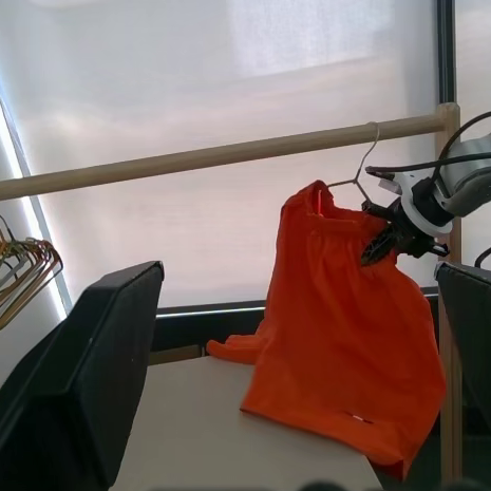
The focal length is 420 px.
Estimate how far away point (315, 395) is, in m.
0.55
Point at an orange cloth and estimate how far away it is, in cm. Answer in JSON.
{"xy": [342, 353], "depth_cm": 56.6}
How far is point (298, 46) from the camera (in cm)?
112.2
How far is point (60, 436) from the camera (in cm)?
6.4
